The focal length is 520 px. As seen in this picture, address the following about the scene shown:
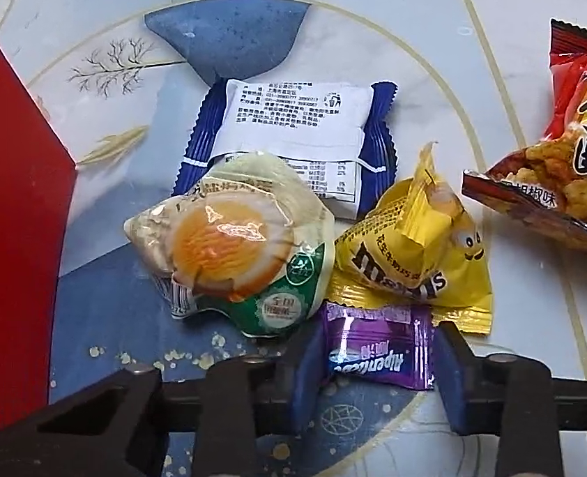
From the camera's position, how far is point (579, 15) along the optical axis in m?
0.231

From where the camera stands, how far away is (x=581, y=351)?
15.8cm

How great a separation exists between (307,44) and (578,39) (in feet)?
0.410

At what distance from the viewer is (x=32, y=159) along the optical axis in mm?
181

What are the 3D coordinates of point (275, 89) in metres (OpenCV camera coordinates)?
(-0.008, -0.059, 0.202)

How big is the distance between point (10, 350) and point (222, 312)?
3.01 inches

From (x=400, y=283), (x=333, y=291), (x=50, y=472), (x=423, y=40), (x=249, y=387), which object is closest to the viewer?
(x=50, y=472)

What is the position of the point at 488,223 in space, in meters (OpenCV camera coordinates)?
(0.072, -0.005, 0.184)

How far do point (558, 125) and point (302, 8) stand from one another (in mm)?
151

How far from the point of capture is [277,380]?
106 millimetres

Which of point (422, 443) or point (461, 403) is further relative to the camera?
point (422, 443)

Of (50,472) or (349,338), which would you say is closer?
(50,472)

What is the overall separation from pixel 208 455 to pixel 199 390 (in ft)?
0.103

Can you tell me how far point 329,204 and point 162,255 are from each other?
6.0cm

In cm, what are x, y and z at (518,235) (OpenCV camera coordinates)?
(8.3, -0.1, 18.0)

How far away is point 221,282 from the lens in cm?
15.7

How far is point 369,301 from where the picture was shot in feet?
0.559

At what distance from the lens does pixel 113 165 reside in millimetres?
218

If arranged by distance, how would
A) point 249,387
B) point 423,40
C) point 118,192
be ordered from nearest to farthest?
point 249,387
point 118,192
point 423,40

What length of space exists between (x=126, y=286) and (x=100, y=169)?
5.9 cm

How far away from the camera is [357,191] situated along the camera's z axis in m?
0.182

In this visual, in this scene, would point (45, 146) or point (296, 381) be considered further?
point (45, 146)

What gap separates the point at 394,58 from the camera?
0.745 ft
